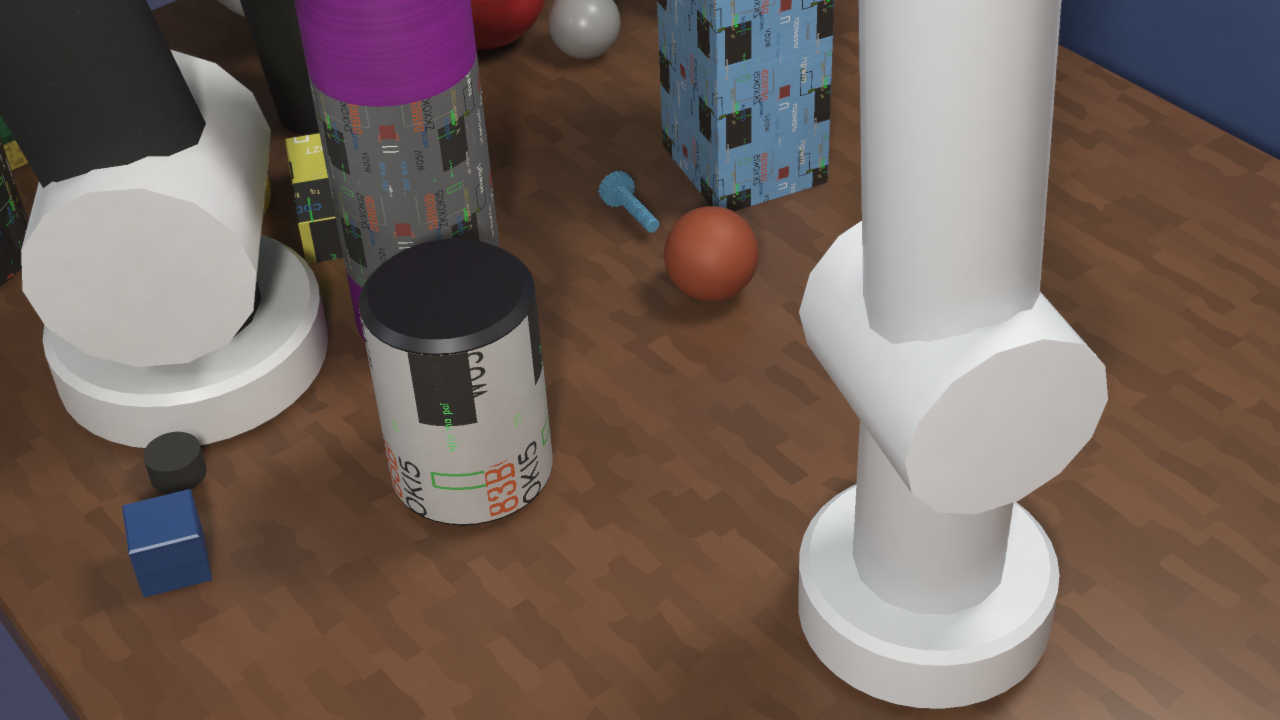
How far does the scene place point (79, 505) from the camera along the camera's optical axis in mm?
827

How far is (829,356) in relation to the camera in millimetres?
666

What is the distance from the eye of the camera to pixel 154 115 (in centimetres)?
77.4

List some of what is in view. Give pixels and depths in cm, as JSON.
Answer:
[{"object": "ball", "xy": [584, 26], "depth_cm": 105.7}, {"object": "cap", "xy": [174, 462], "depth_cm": 82.4}]

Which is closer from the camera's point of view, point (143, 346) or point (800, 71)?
point (143, 346)

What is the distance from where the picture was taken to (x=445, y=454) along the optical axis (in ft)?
2.538

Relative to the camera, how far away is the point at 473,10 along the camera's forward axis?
1.052m

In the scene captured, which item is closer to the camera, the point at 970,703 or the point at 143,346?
the point at 970,703

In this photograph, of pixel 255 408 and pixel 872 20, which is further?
pixel 255 408

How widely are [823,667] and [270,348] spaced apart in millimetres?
300

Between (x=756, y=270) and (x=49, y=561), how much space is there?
1.219 ft

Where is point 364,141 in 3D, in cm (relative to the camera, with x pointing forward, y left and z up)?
(80.5, 12.2, 9.7)

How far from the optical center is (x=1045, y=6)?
539 mm

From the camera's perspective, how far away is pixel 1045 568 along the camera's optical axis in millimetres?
730

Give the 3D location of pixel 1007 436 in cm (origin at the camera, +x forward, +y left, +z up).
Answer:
(63.5, -12.9, -2.7)

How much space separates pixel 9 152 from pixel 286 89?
15.9 centimetres

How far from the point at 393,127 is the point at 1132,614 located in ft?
1.241

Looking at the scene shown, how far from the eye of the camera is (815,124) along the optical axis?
956mm
